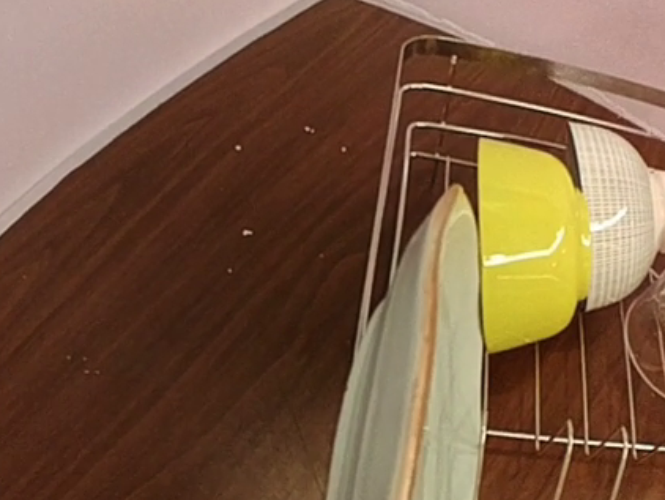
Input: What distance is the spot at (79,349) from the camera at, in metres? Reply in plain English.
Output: In camera coordinates, the spot at (79,349) has a depth of 0.303m.
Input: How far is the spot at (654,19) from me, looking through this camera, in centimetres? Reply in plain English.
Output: Measured from the camera, the spot at (654,19) is 41.6cm away.
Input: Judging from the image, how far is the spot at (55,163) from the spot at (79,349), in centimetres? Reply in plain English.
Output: As the crow flies, the spot at (55,163) to the spot at (79,349) is 18.8cm.
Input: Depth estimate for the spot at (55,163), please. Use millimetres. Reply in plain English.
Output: The spot at (55,163) has a depth from the camera of 406mm.
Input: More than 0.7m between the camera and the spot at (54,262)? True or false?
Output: False.
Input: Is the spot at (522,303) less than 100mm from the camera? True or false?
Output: False.
